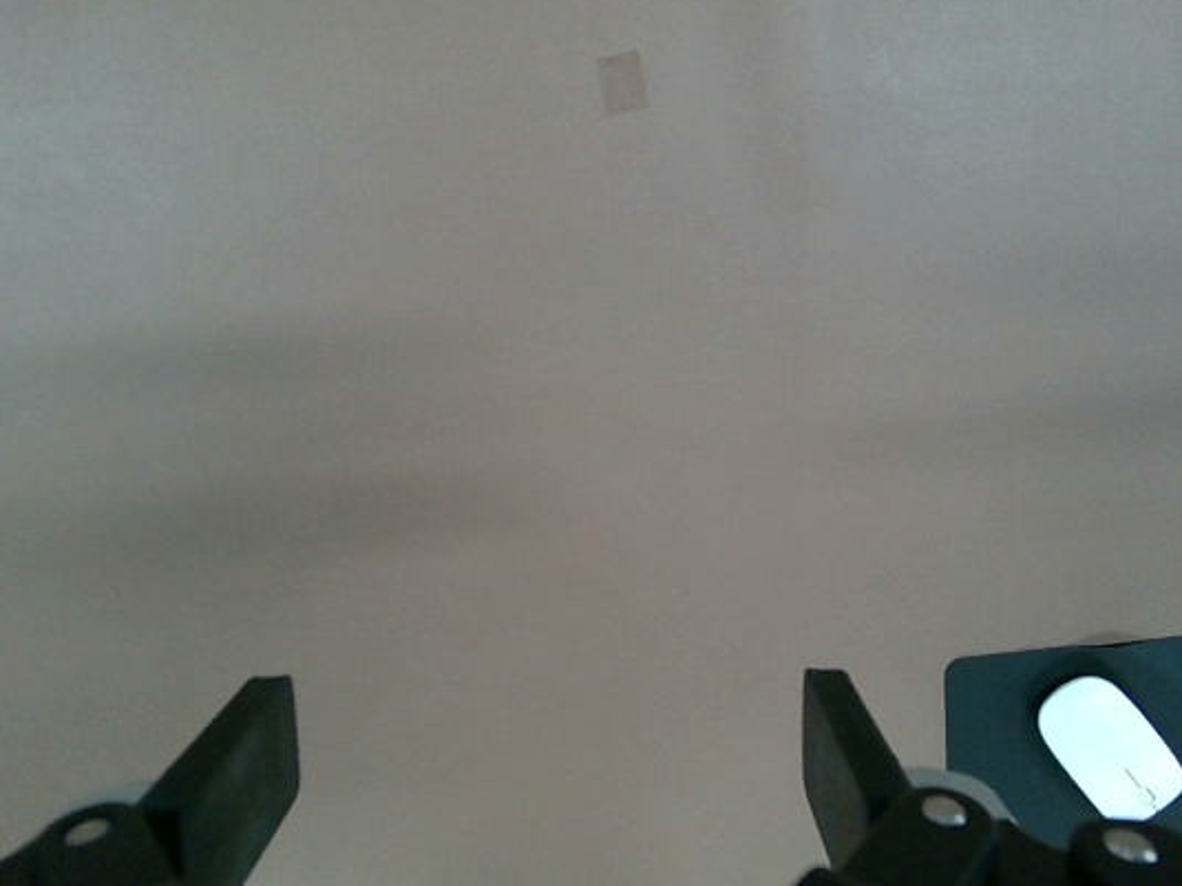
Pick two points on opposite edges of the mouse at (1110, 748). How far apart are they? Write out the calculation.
Real size: about 5.8 cm
Edges: (1072, 779), (1146, 720)
Apparent size = sqrt((1146 - 1072)^2 + (779 - 720)^2) = 95 px
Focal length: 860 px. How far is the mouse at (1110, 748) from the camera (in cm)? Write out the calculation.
Depth = focal length * real size / apparent size = 860 * 5.8 / 95 = 52.5 cm
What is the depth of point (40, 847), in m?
0.102
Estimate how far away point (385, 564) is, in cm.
50.1
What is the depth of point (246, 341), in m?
0.474
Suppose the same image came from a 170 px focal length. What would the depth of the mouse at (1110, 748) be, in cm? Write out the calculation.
Depth = focal length * real size / apparent size = 170 * 5.8 / 95 = 10.4 cm
